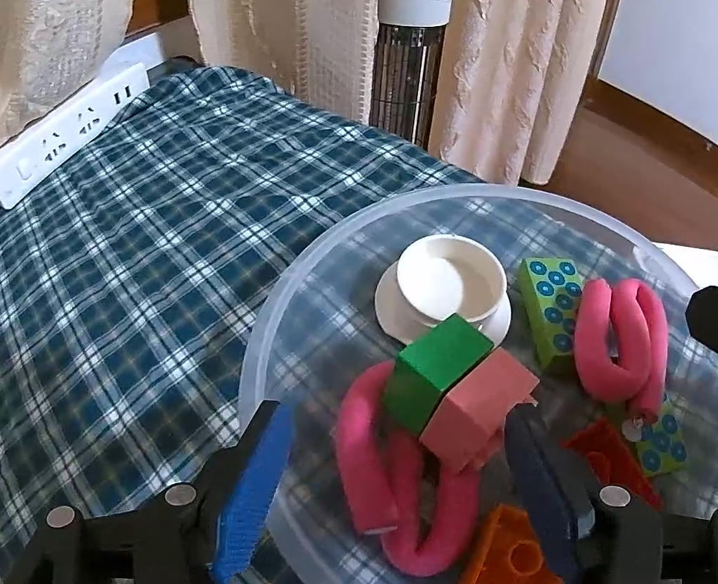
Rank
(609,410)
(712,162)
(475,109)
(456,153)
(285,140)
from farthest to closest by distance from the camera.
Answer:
(712,162) → (475,109) → (456,153) → (285,140) → (609,410)

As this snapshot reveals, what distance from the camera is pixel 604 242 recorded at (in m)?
0.22

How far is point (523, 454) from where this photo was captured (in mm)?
93

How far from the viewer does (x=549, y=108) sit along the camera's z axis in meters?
1.16

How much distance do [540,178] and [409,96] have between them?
0.97 m

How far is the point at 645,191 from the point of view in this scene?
1.57 meters

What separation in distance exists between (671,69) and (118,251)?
2517 millimetres

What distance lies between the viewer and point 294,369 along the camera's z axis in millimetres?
188

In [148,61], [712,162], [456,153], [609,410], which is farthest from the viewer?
[712,162]

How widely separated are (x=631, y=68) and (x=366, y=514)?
2.55m

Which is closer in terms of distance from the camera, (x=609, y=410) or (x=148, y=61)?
(x=609, y=410)

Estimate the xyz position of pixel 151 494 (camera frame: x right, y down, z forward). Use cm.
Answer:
(-8.7, 8.2, 15.1)

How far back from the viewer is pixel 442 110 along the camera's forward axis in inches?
31.24

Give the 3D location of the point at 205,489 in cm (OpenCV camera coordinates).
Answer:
(-3.2, 4.0, 7.8)

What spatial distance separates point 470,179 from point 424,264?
0.357 ft

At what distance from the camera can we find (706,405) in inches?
6.48

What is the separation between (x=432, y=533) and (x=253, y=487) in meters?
0.07

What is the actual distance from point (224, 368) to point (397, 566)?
0.11 meters

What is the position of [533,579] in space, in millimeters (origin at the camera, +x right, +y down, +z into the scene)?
(56, 96, 113)

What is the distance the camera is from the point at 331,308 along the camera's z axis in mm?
205

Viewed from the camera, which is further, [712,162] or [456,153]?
[712,162]

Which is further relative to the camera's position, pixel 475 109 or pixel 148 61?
pixel 475 109

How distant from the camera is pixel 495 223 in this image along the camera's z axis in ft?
0.79
